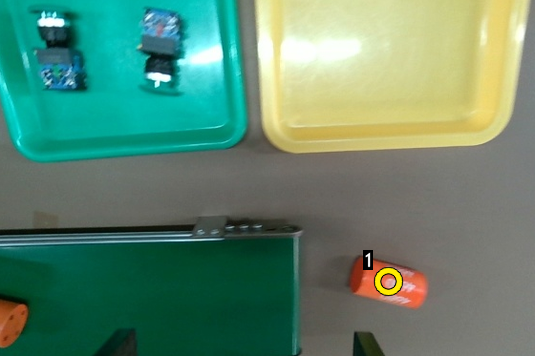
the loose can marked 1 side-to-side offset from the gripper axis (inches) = 5.9 to the right
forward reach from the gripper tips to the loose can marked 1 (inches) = 10.5
